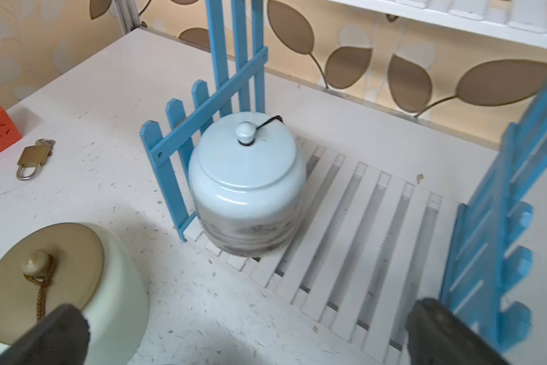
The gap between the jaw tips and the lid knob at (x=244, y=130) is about 23.3 cm.
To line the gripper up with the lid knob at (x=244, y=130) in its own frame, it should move 0.1 cm to the right and 5.2 cm down.
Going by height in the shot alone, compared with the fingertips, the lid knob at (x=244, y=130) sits higher.
